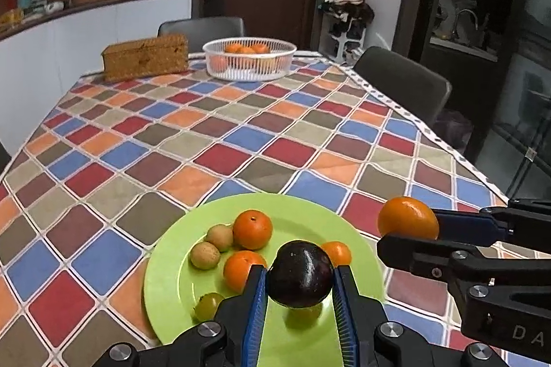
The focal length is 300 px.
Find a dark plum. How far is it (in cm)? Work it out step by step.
Pixel: (301, 274)
Edges: (287, 307), (316, 245)
Span in pixels = √((316 - 287)² + (307 - 245)²) = 68 px
True span ≈ 2.8 cm
Distance from the camera = focal length × true span / span in pixels = 300 × 2.8 / 68 = 12.4 cm
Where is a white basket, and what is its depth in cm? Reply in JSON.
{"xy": [250, 57], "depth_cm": 66.3}
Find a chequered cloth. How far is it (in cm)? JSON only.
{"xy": [205, 140], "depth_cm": 47.5}
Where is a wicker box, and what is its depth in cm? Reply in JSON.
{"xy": [145, 55], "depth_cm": 68.9}
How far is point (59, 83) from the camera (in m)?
1.33
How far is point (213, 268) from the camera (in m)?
0.28
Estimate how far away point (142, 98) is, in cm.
60.6
